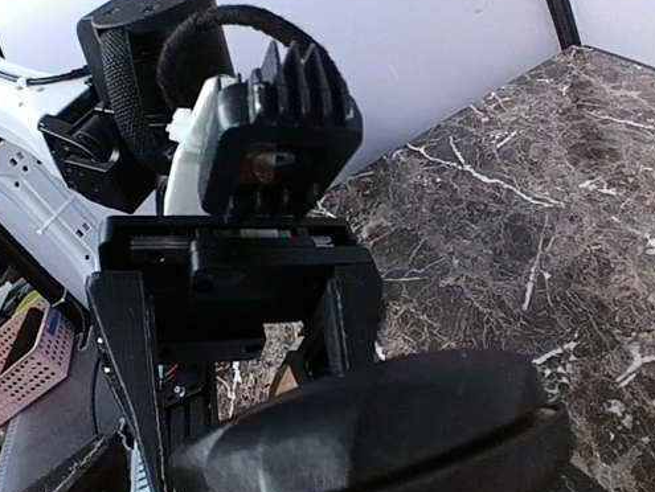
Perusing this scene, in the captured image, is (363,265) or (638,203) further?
(638,203)

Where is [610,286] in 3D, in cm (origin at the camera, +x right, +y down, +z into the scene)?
(24.2, 3.6, 33.7)

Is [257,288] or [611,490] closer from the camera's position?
[257,288]

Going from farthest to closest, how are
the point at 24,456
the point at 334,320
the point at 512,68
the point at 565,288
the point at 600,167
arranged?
the point at 512,68 → the point at 24,456 → the point at 600,167 → the point at 565,288 → the point at 334,320

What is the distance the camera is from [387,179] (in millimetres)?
624

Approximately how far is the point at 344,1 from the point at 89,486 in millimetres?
654

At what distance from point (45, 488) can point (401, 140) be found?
27.85 inches

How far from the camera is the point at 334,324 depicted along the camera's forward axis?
0.530 feet

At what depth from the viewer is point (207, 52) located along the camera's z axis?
17.4cm

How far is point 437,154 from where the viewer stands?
0.61m

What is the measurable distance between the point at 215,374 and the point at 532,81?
613 millimetres

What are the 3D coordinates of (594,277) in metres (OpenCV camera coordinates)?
(0.235, 0.028, 0.353)

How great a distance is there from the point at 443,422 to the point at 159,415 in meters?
0.10

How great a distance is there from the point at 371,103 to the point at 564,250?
393 mm

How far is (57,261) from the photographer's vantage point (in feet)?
2.24

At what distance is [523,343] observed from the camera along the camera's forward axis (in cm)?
34.9

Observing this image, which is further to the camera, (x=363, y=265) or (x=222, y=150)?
(x=363, y=265)

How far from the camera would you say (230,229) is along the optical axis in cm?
16.5

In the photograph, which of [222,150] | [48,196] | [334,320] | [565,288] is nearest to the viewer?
[222,150]

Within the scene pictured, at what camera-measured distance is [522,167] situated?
0.50 metres

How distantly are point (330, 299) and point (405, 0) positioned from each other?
59.4 cm

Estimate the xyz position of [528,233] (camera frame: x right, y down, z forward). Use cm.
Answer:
(20.3, -1.2, 42.8)

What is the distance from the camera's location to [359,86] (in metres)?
0.66
